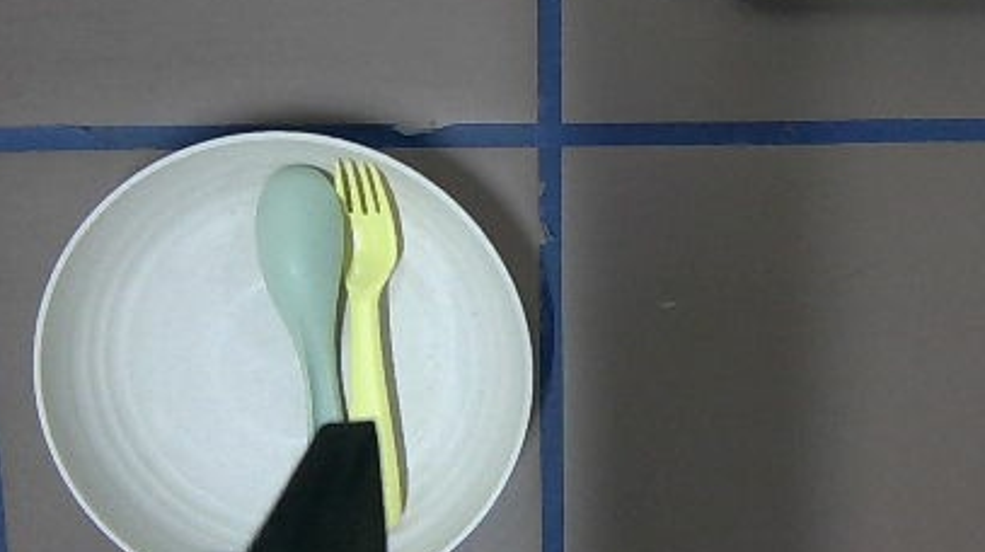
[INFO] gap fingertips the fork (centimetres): 32.5
